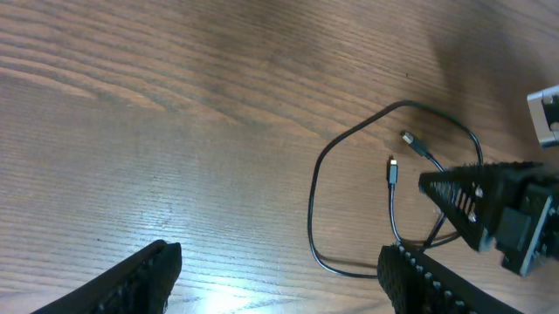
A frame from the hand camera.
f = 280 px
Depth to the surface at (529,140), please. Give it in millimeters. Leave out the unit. 385
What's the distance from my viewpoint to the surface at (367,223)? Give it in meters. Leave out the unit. 0.331
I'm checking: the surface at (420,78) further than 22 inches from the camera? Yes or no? No.
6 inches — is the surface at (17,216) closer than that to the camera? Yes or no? No.
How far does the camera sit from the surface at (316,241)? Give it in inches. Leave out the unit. 12.5
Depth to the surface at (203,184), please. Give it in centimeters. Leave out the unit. 28.4
